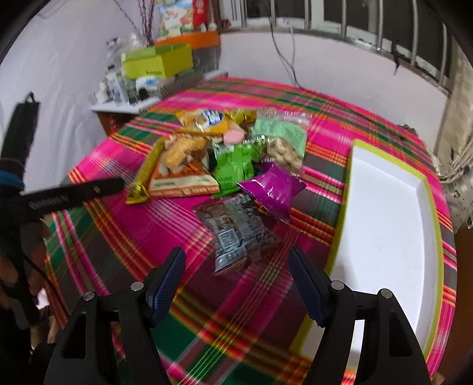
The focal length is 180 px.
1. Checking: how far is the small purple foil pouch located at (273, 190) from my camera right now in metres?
0.175 metres
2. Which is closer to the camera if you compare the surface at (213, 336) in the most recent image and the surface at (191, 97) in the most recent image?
the surface at (213, 336) in the most recent image
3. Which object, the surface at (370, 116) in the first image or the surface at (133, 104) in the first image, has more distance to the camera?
the surface at (133, 104) in the first image
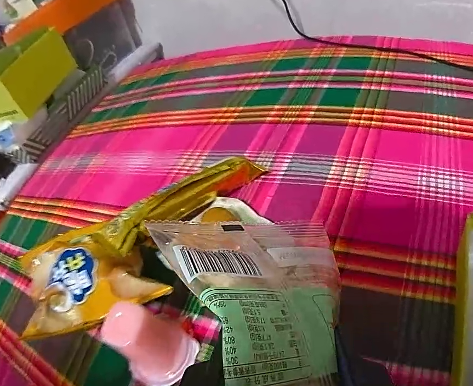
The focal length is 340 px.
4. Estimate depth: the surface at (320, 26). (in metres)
0.564 metres
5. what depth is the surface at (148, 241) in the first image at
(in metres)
0.180 metres
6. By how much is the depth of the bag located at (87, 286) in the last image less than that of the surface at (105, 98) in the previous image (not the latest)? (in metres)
0.524 metres
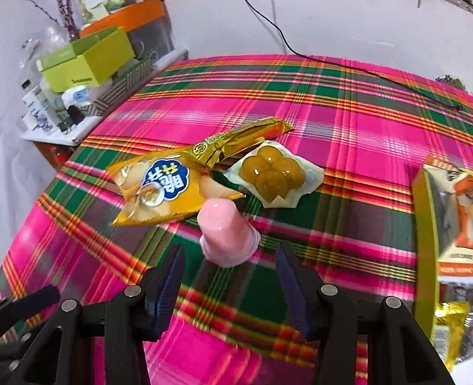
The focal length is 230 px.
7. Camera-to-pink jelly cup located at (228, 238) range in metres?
0.144 metres
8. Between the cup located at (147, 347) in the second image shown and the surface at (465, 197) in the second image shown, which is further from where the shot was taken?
the surface at (465, 197) in the second image shown
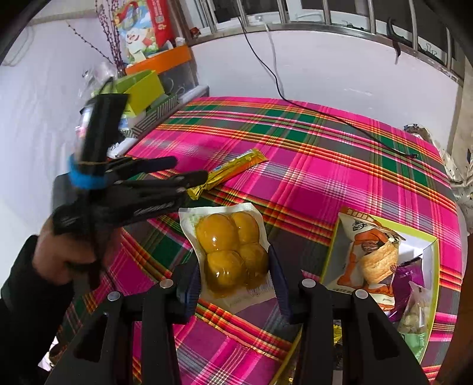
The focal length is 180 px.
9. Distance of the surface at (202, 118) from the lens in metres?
0.430 metres
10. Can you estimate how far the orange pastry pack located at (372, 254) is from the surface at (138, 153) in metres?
0.495 metres
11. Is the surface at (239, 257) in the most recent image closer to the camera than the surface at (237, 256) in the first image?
yes
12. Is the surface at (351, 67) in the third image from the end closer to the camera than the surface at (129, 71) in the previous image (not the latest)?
yes
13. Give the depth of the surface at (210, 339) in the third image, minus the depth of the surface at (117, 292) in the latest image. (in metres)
0.066 metres
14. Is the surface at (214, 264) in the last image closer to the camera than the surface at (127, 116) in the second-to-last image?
yes
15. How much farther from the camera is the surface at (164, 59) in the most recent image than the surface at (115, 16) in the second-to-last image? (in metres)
0.068 metres
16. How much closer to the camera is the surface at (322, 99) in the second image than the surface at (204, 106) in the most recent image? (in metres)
0.182 metres
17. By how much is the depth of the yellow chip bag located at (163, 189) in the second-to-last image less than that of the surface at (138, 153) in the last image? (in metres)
0.244 metres
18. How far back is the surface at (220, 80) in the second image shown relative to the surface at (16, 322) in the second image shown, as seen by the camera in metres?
0.164 metres
